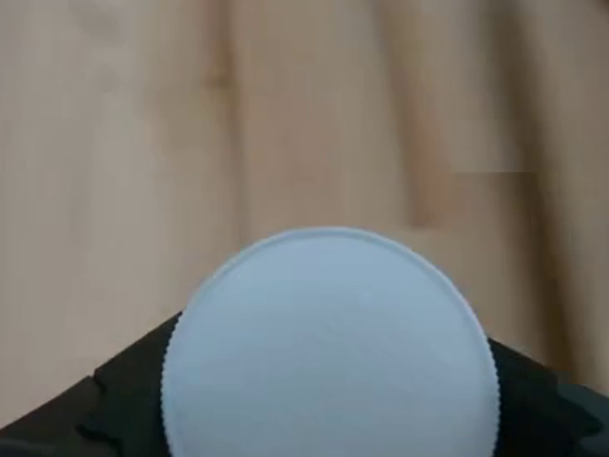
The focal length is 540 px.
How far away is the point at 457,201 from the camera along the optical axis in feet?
0.81

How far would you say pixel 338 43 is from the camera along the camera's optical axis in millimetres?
262

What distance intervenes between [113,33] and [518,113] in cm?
19.6

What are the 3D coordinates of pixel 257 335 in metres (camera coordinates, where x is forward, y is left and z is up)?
(0.074, 0.007, -0.015)

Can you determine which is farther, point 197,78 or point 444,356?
point 197,78

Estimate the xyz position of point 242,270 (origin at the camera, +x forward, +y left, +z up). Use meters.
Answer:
(0.078, 0.009, -0.006)

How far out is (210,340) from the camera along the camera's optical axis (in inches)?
2.91

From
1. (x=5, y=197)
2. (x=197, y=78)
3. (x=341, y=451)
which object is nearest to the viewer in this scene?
(x=341, y=451)

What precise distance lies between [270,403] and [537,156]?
21.7cm

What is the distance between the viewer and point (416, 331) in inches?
2.99

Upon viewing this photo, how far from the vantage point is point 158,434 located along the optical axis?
0.231ft

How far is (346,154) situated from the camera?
0.24m

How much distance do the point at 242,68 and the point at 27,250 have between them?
12.5cm

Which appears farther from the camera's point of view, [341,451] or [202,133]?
[202,133]

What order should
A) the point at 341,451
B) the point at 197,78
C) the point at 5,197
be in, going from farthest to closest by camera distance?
the point at 197,78
the point at 5,197
the point at 341,451

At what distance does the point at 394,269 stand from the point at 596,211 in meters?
0.16

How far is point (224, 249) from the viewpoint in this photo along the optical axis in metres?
0.22

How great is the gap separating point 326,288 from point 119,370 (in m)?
0.03

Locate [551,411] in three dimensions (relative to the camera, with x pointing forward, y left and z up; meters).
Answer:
(0.067, -0.030, -0.022)

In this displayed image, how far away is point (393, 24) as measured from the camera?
270 millimetres

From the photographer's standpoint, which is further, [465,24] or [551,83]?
[465,24]

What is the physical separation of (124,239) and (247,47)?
10.8 cm

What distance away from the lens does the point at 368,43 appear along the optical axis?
26.5 centimetres
